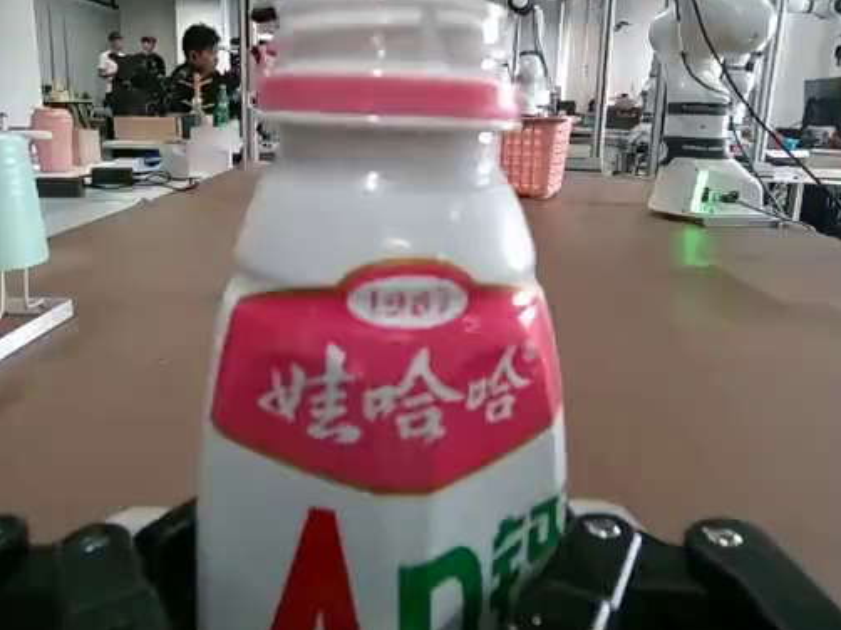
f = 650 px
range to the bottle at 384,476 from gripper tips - 3.0 inches
